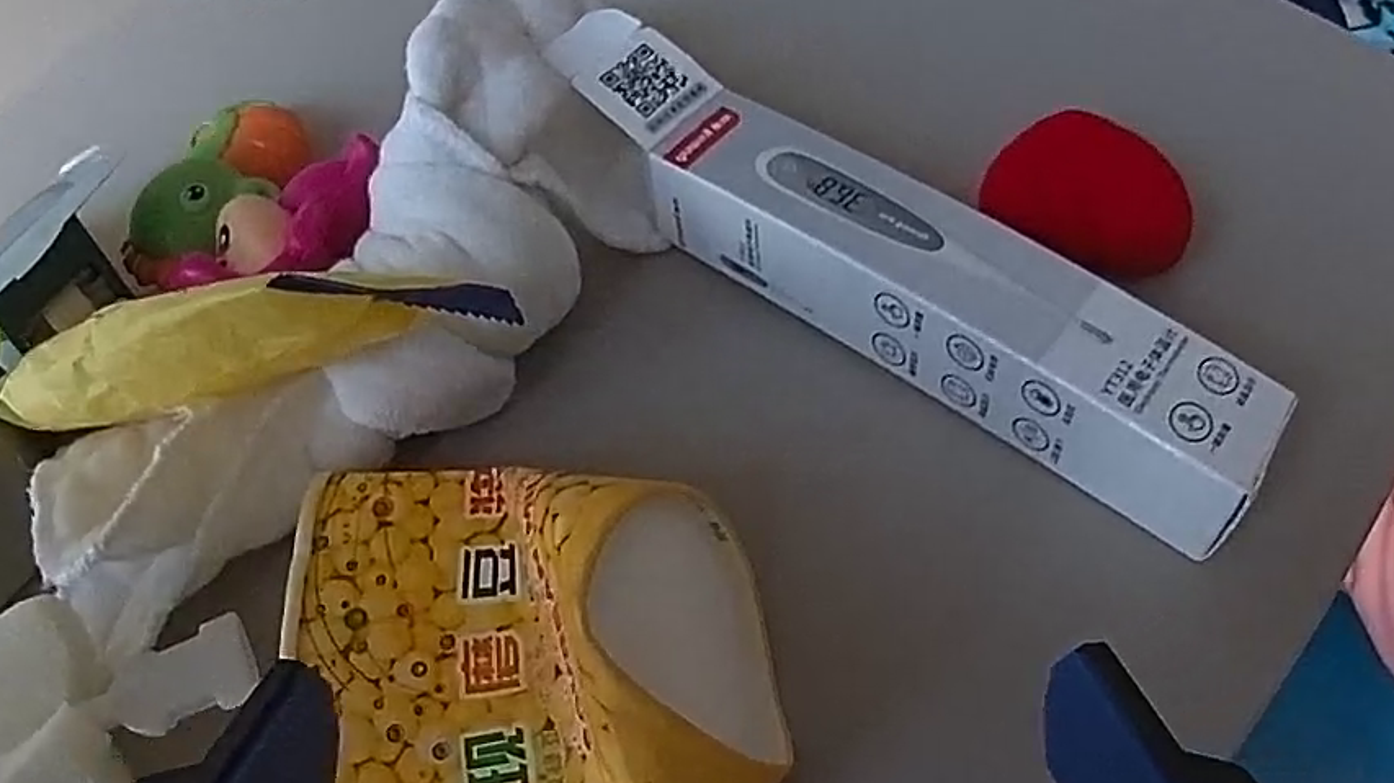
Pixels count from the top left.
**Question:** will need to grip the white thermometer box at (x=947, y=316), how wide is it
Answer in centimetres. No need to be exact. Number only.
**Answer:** 4

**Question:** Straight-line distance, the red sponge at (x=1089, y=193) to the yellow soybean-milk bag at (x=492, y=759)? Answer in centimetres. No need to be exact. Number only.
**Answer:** 16

